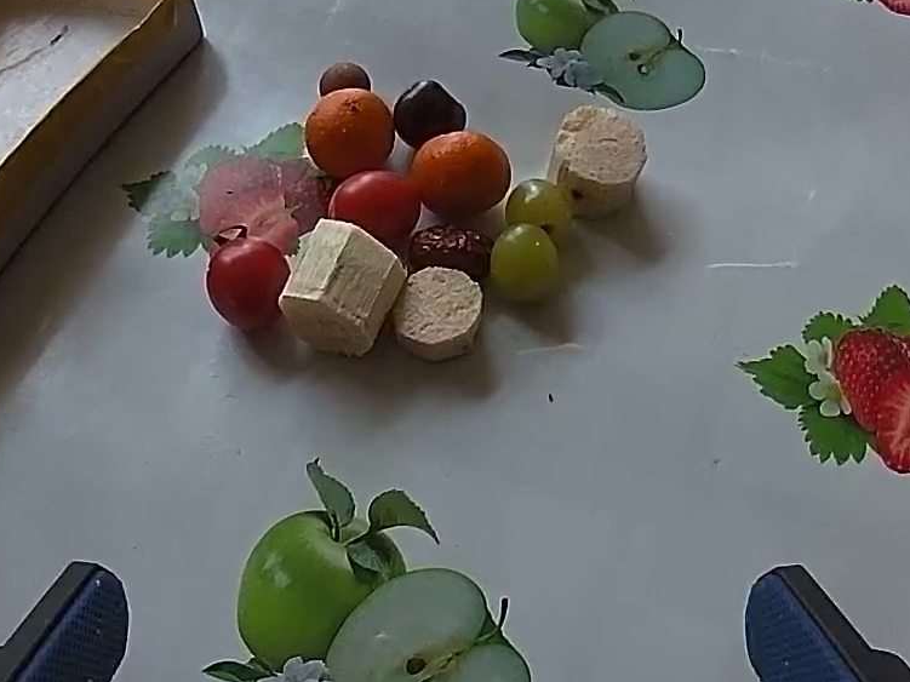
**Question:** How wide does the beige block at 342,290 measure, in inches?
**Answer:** I'd estimate 1.3 inches.

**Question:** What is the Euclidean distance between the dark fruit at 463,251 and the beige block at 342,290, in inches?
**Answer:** 1.9 inches

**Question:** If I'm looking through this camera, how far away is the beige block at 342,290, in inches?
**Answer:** 9.2 inches.

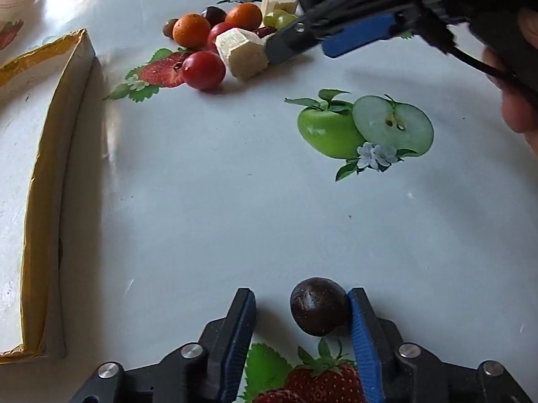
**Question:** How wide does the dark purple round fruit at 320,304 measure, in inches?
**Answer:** I'd estimate 1.0 inches.

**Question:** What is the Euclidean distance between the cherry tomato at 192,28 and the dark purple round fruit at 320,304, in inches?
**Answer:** 9.7 inches

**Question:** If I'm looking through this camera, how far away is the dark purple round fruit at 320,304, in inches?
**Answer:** 4.4 inches.

